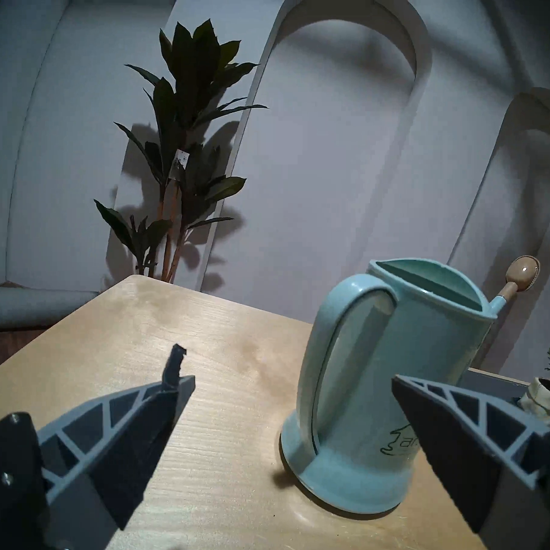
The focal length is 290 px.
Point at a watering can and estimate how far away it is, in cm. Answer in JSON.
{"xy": [410, 317], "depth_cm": 20.5}
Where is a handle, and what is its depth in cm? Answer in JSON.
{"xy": [346, 294], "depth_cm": 18.7}
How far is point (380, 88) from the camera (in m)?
1.467
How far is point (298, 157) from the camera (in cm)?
155.7
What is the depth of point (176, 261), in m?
1.473
